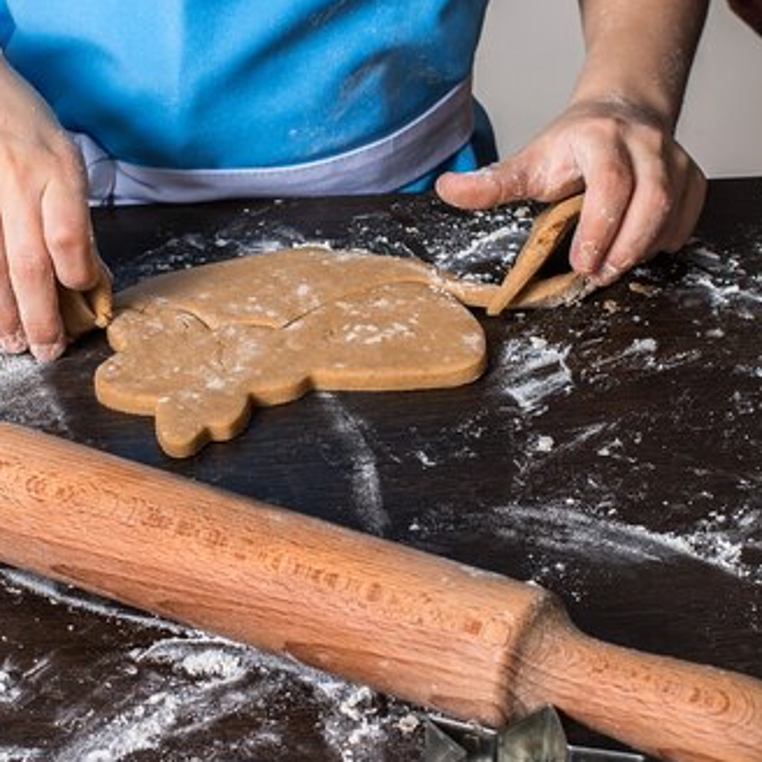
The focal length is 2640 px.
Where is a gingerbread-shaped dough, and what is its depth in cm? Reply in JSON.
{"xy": [282, 340], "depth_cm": 118.8}
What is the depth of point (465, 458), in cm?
111.3
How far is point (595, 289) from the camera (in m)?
1.251
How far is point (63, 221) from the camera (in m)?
1.161
